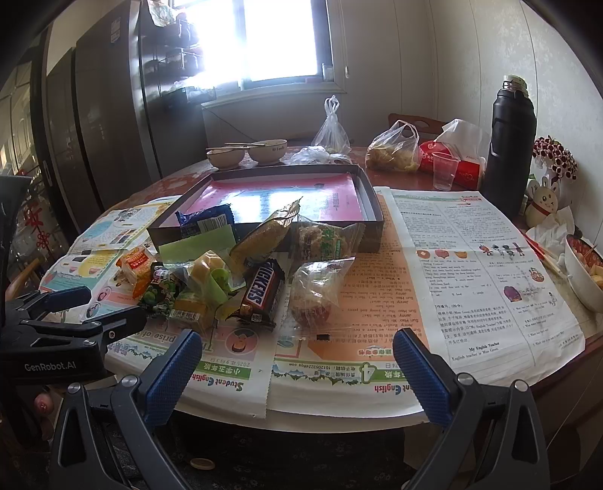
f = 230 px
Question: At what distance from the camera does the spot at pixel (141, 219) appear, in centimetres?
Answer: Roughly 39.2 centimetres from the viewpoint.

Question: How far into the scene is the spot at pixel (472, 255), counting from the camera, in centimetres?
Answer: Somewhere near 23.8 centimetres.

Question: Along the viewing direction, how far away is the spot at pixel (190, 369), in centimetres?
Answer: Somewhere near 9.0 centimetres.

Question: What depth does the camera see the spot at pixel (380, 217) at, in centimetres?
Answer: 24.7 centimetres, roughly.

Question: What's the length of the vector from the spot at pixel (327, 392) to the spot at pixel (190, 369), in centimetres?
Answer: 9.4 centimetres or so.

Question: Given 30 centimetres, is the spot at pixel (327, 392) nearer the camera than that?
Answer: yes

